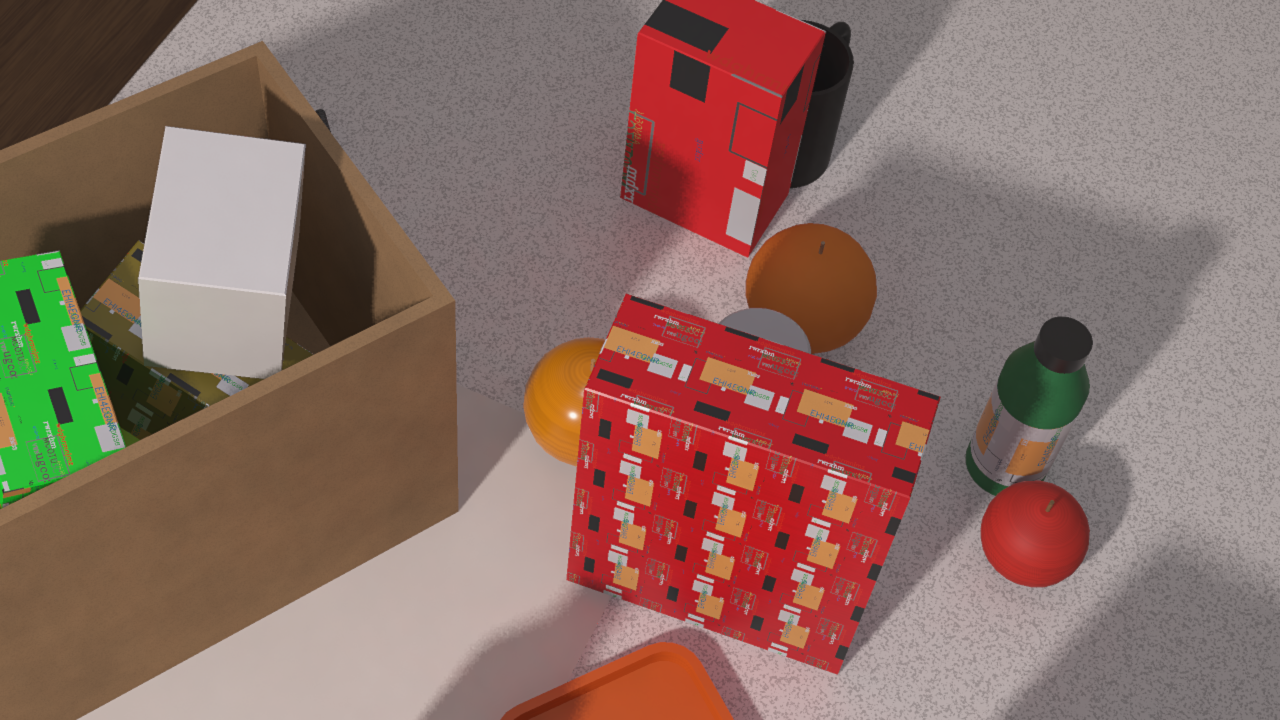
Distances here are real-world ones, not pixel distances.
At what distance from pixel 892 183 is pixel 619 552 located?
14.75 inches

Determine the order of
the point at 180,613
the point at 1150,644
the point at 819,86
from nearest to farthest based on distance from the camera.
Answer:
the point at 180,613 < the point at 1150,644 < the point at 819,86

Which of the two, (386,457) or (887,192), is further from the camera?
(887,192)

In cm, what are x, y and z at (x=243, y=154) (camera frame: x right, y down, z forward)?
(-19.8, -10.3, 91.5)

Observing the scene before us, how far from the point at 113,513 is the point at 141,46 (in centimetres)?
84.9

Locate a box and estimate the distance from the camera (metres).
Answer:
[740, 481], 0.916 metres

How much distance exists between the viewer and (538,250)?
1.20 metres

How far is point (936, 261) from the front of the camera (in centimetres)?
122.1

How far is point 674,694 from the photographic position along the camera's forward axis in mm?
1035

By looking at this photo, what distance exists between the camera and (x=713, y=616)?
3.428ft

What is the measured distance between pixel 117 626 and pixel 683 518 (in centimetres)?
30.0

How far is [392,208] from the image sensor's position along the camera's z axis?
1.21 m

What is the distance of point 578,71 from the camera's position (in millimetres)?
1288

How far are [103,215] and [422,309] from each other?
0.729ft

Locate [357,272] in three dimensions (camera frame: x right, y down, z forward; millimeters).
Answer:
(-156, -48, 1010)

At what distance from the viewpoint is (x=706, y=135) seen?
1.14m

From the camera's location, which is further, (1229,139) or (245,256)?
(1229,139)

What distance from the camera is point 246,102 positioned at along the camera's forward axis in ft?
3.31
